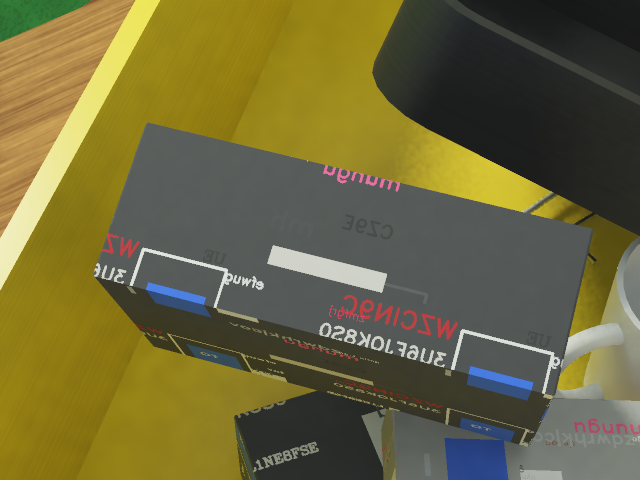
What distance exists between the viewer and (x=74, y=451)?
60.2 centimetres

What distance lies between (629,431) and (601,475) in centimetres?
2.6

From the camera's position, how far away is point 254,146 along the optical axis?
29.26 inches

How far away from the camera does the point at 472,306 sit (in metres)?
0.43

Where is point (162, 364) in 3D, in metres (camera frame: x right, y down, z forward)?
(-0.081, 0.064, 0.653)

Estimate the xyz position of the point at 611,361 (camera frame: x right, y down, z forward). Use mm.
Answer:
(135, 56, 591)

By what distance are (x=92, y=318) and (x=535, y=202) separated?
0.26 m

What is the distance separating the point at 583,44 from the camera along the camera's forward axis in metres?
0.67

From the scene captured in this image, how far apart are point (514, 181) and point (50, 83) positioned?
288mm

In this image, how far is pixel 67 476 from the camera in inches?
23.64

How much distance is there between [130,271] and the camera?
1.472 ft

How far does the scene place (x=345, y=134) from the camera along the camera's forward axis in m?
0.75

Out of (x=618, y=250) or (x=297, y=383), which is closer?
(x=297, y=383)

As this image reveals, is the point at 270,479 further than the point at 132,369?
No

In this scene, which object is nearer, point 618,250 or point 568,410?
point 568,410

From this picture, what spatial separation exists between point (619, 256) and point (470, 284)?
27.9 cm

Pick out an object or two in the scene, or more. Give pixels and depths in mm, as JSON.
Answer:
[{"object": "mug", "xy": [617, 338], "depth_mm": 569}]

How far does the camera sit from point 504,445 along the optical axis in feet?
1.72
